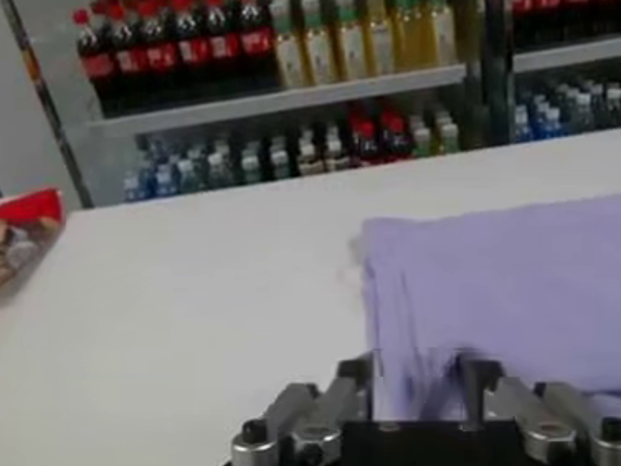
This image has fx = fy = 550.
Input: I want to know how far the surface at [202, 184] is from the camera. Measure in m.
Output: 1.400 m
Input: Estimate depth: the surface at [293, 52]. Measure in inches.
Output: 49.7 in
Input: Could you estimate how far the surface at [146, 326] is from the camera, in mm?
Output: 369 mm
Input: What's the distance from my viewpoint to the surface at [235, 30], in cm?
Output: 125.8 cm
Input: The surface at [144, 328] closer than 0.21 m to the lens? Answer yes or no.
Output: No
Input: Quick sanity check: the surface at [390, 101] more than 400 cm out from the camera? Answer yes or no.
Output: No
